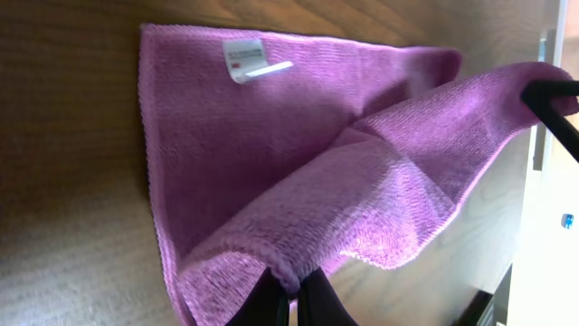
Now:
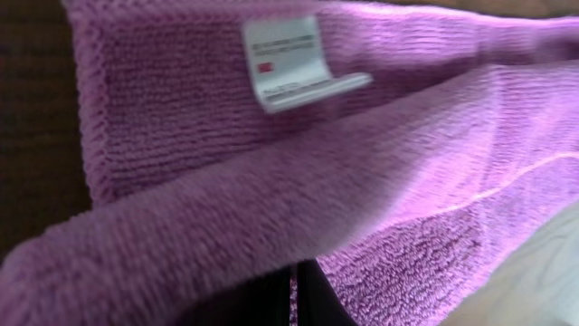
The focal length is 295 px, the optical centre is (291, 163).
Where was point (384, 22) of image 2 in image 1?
[300, 45]
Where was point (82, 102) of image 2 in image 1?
[141, 79]
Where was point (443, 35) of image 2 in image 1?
[337, 53]
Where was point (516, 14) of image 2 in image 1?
[384, 44]
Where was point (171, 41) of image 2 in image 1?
[183, 50]
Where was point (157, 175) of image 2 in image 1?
[174, 126]
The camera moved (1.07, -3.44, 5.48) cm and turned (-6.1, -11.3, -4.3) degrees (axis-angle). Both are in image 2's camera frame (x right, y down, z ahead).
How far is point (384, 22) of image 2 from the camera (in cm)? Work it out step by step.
Match in image 1: (300, 45)
Lens distortion: small
Without the rotation = (300, 45) rotated by (6.1, 11.3, 4.3) degrees = (372, 6)
Shift in y = 6 - 22 = -16 px
Pixels from centre = 6 - 163 = -157 px
Depth = (focal length * move down - pixels from centre * move ahead) / shift = (295 * (-3.44) - (-157) * 5.48) / (-16) = (-1014.8 - (-860.36)) / (-16) = -154.44 / (-16) = 9.7 cm
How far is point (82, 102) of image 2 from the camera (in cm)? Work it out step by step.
Match in image 1: (141, 79)
Lens distortion: small
Without the rotation = (141, 79) rotated by (6.1, 11.3, 4.3) degrees = (212, 43)
Shift in x = 212 - 82 = 130 px
Pixels from centre = 212 - 291 = -79 px
Depth = (focal length * move right - pixels from centre * move ahead) / shift = (295 * 1.07 - (-79) * 5.48) / 130 = (315.65 - (-432.92)) / 130 = 748.57 / 130 = 5.8 cm
